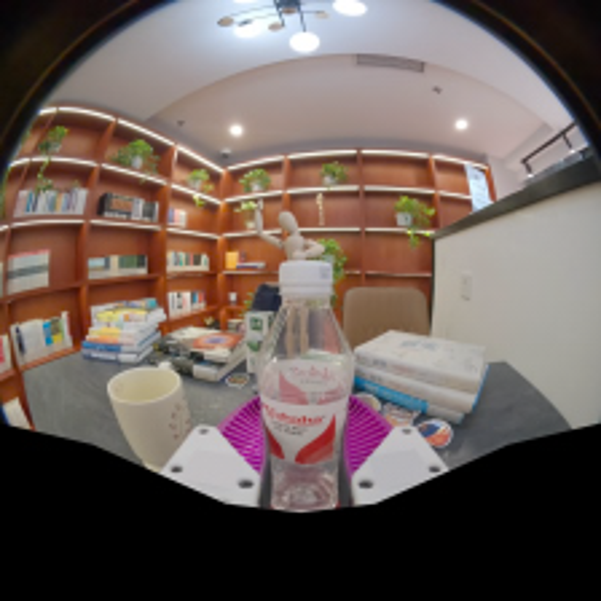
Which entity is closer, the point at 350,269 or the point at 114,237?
the point at 114,237

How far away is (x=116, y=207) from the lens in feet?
4.125

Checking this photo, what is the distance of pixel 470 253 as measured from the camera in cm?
67.8

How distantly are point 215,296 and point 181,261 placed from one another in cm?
81.6

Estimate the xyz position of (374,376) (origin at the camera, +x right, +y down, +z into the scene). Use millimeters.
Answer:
(126, 134, 377)

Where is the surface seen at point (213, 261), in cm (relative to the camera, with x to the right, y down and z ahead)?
(-108.4, -46.8, 272.6)

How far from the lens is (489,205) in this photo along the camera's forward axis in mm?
455

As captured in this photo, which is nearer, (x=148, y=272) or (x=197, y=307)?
(x=148, y=272)

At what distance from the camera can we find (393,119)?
154.9 cm

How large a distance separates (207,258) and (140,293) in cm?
99.0

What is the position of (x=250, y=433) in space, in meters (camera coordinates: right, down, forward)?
(-0.025, 0.066, 0.101)

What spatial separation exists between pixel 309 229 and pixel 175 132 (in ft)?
5.868

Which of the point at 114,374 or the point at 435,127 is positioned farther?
the point at 435,127

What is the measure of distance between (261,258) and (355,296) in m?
1.842

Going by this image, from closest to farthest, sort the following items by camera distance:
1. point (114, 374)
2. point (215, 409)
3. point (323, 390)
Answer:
point (323, 390), point (215, 409), point (114, 374)

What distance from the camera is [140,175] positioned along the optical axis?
1.315 metres

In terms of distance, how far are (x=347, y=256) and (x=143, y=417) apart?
2362mm

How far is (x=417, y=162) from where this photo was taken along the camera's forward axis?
79.88 inches

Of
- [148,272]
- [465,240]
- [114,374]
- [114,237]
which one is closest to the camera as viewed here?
[114,374]

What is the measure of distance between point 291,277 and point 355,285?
7.608 ft

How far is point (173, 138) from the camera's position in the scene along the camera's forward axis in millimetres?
1548

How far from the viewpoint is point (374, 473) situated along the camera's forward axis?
65 mm

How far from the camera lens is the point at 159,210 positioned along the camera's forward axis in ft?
5.561
